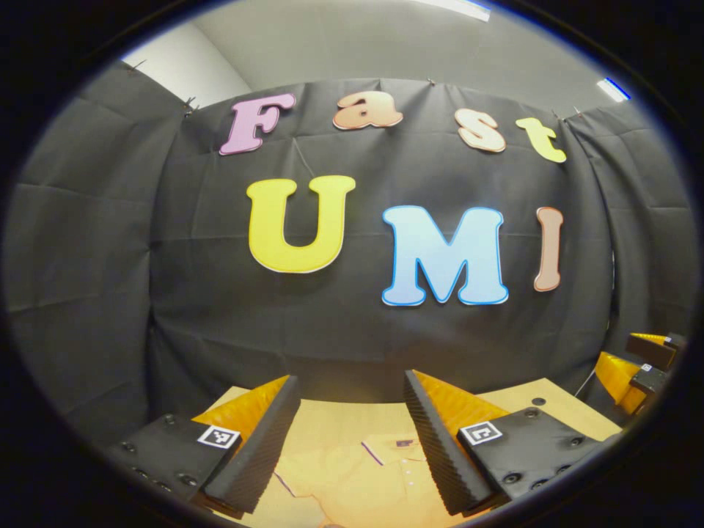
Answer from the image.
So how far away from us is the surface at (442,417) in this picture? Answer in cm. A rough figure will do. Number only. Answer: 8
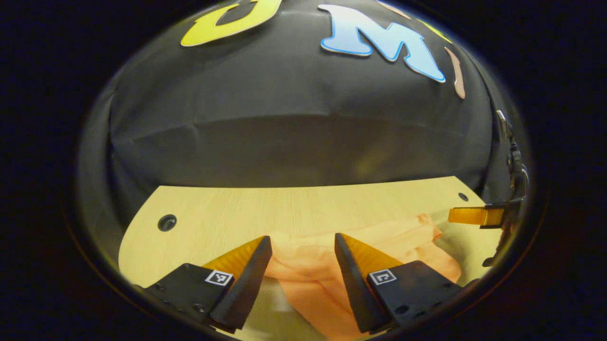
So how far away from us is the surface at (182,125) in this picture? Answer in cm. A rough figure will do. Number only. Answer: 27
